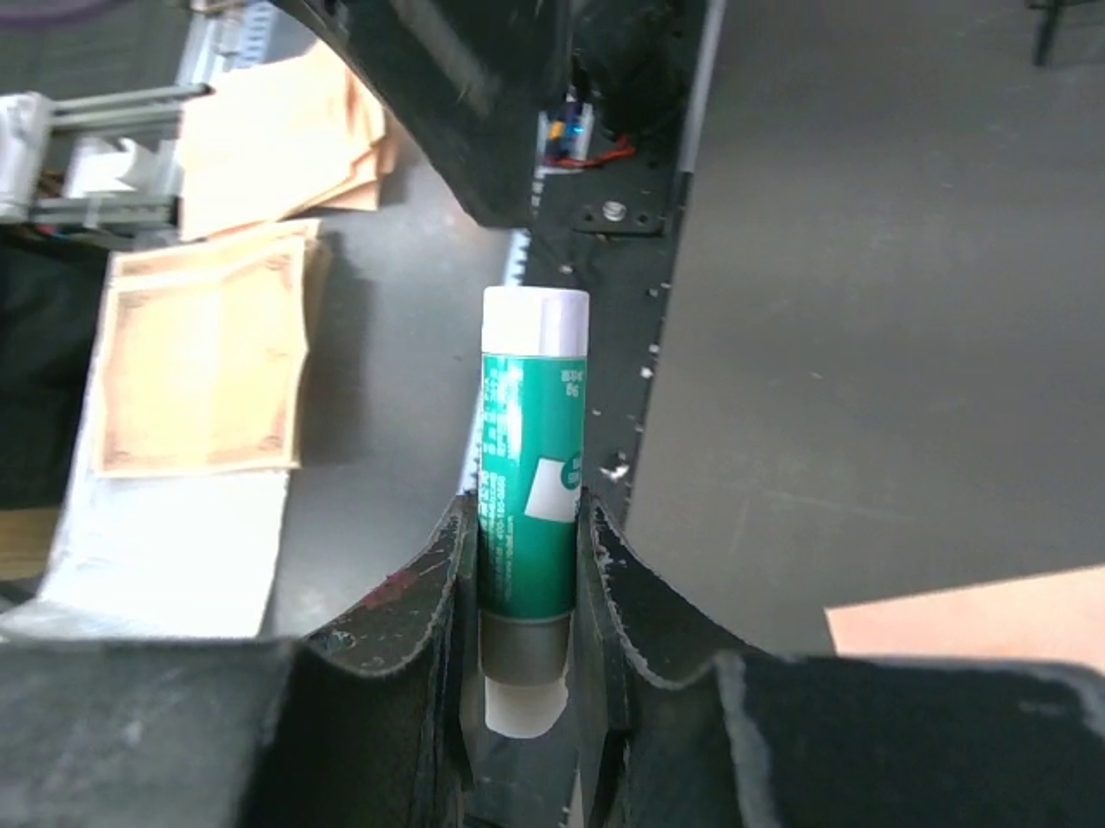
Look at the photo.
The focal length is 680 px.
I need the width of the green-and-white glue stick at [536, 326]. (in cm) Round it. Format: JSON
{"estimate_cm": 2}
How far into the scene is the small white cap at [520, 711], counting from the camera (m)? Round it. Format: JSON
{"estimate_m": 0.12}
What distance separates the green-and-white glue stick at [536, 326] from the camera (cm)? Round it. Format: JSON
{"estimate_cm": 12}
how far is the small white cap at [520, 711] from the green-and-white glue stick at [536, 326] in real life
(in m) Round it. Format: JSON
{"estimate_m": 0.07}
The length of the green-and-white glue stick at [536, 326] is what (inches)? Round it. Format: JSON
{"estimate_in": 3}
